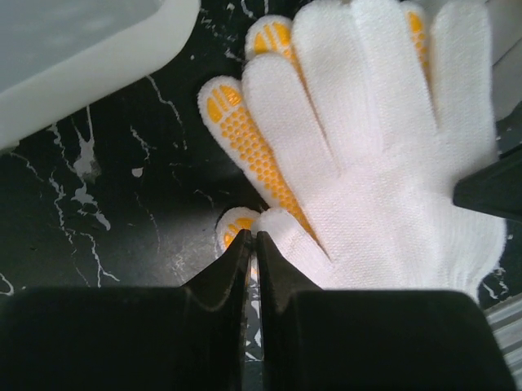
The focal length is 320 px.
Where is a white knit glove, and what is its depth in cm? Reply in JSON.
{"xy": [373, 147], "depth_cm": 16.7}
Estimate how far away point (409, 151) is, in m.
0.17
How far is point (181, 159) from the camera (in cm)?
16.8
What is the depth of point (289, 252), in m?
0.17
